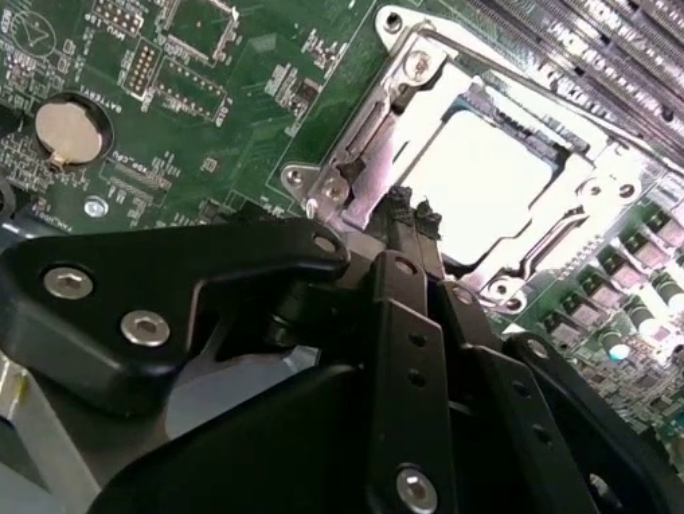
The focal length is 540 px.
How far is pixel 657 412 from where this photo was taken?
0.227 meters

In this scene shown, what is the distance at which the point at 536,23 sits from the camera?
0.145 metres

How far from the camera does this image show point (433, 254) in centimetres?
13.8

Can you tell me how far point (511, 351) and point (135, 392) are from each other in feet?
0.257

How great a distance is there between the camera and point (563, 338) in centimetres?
19.9

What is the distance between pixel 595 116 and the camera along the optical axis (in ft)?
0.521

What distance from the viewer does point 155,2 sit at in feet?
0.491

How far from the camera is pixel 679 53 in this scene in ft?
0.484

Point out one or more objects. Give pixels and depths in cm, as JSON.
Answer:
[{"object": "round coin battery", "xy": [69, 132], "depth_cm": 16.4}, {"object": "cpu cover", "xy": [402, 88], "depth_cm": 15.6}]

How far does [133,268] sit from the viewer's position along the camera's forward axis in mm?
82

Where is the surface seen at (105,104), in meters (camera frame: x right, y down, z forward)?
(-0.072, -0.047, 0.166)

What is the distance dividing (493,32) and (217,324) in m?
0.111

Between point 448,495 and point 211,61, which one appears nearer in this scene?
point 448,495

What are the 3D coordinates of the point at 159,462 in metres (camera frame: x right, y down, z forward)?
(-0.021, 0.023, 0.061)

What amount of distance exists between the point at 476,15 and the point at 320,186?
67 mm

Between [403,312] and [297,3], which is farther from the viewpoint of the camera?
[297,3]

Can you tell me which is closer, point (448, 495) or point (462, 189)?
point (448, 495)

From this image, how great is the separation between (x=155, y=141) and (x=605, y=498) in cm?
15.5
